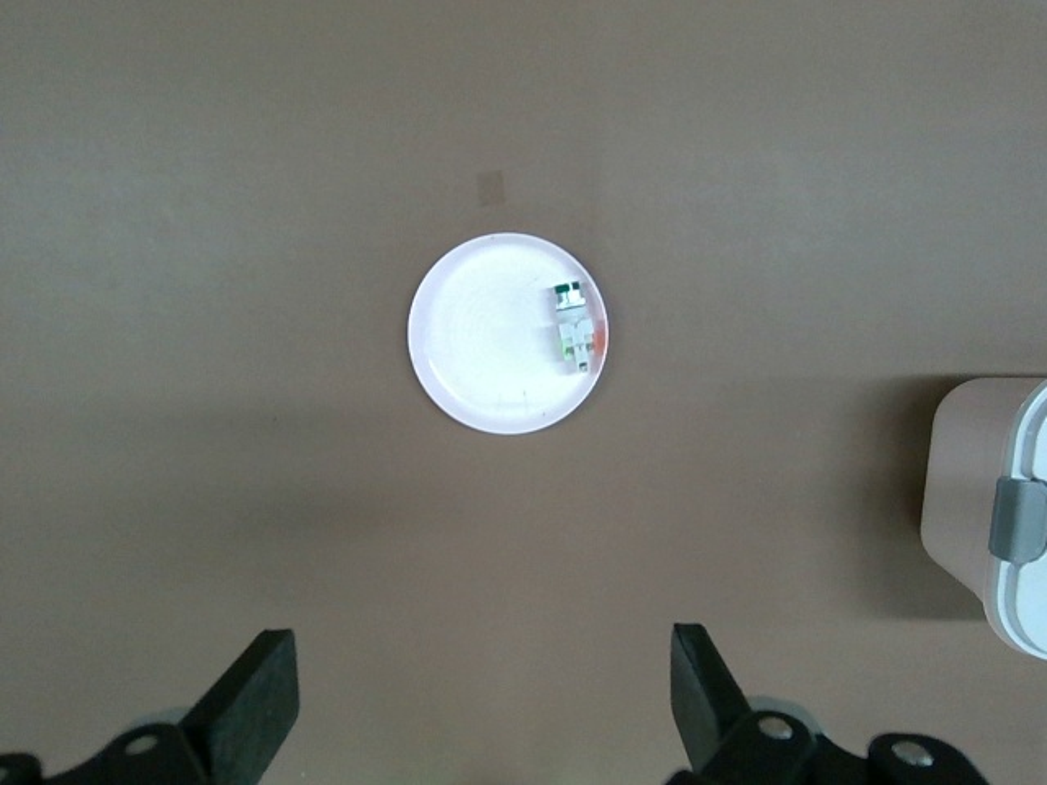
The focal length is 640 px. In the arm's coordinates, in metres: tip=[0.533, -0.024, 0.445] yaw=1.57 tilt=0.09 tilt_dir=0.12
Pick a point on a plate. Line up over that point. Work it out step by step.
Plate: at (488, 363)
Going straight down, the gripper lands at: (513, 382)
Gap right in the picture ≈ -0.023 m
Gap up in the picture ≈ 0.018 m
Picture right, in the arm's axes = (cos(yaw), sin(yaw)) = (cos(1.57), sin(1.57)) = (0.001, 1.000)
Picture up, in the arm's axes = (-sin(yaw), cos(yaw)) = (-1.000, 0.001)
Move = gap right * picture right + gap up * picture up = -0.023 * (0.001, 1.000) + 0.018 * (-1.000, 0.001) = (-0.018, -0.023) m
New position = tip + move = (0.533, -0.024) + (-0.018, -0.023) = (0.515, -0.047) m
Length of the move = sqrt((-0.018)^2 + (-0.023)^2) = 0.029 m
Lined up already (within 0.02 m)? 0.029 >= 0.02, so no
